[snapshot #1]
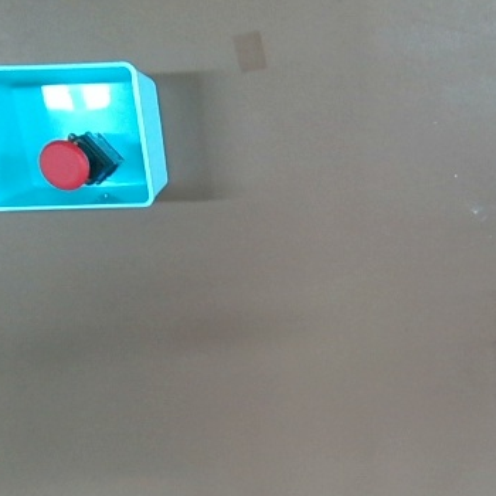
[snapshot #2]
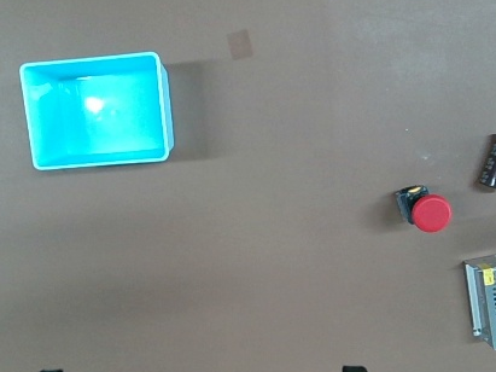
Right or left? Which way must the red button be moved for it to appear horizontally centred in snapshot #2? Left.
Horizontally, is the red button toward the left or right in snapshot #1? Left.
